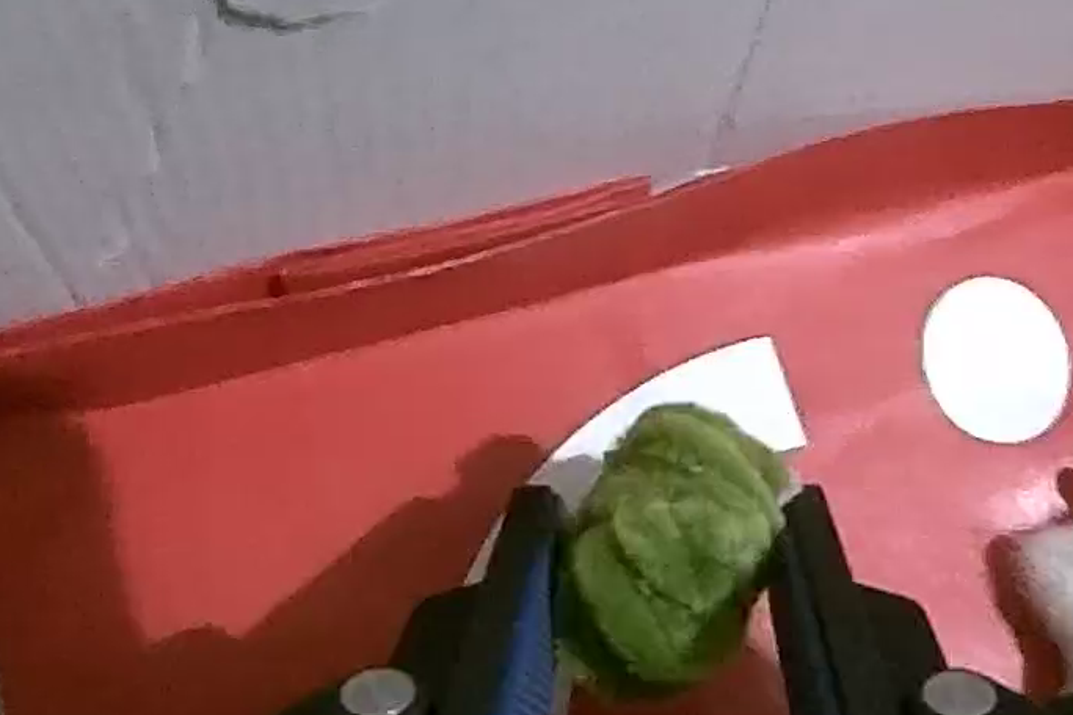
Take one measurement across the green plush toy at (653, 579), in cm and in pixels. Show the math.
Real span ≈ 3.9 cm
Edge pixels: (613, 698), (713, 409)
Span in the image = √((713 − 613)² + (698 − 409)²) = 306 px
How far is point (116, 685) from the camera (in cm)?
12.1
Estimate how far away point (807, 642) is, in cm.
8.6
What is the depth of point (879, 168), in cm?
16.8
